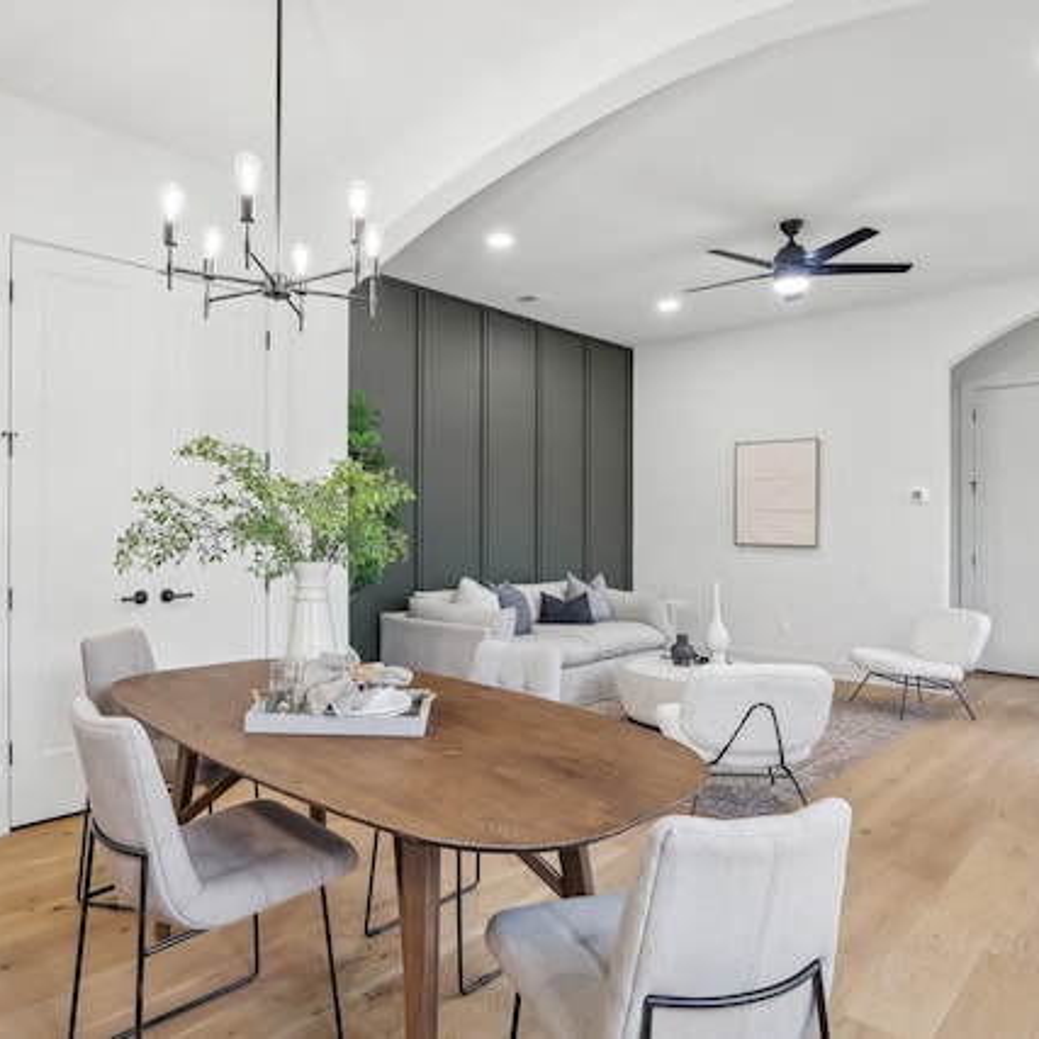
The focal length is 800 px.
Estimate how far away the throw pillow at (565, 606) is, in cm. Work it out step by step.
Endpoints: (538, 608), (591, 609)
Real span ≈ 39.1 cm
Apparent span = sqrt((591 - 538)^2 + (609 - 608)^2) = 53 px
Depth = focal length * real span / apparent span = 800 * 39.1 / 53 = 590.2 cm
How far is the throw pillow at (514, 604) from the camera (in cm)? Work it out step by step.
Endpoints: (504, 582), (530, 633)
Real span ≈ 40.0 cm
Apparent span = sqrt((530 - 504)^2 + (633 - 582)^2) = 57 px
Depth = focal length * real span / apparent span = 800 * 40.0 / 57 = 561.4 cm
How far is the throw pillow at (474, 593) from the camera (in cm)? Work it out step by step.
Endpoints: (454, 596), (500, 606)
Real span ≈ 31.8 cm
Apparent span = sqrt((500 - 454)^2 + (606 - 596)^2) = 47 px
Depth = focal length * real span / apparent span = 800 * 31.8 / 47 = 541.3 cm
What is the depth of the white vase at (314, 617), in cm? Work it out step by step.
Endpoints: (312, 562), (311, 659)
Real span ≈ 27.2 cm
Apparent span = sqrt((312 - 311)^2 + (659 - 562)^2) = 97 px
Depth = focal length * real span / apparent span = 800 * 27.2 / 97 = 224.3 cm
